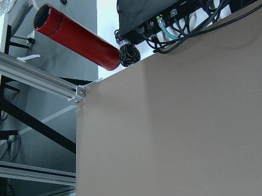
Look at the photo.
### How much jaw opening does the red flask at (x=77, y=36) require? (in cm) Round it. Answer in JSON.
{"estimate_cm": 7}

### How long is the red flask at (x=77, y=36)? (in cm) Round it. Answer in JSON.
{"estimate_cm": 24}

### Report the depth value at the red flask at (x=77, y=36). (in cm) Round it. Answer in JSON.
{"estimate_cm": 73}

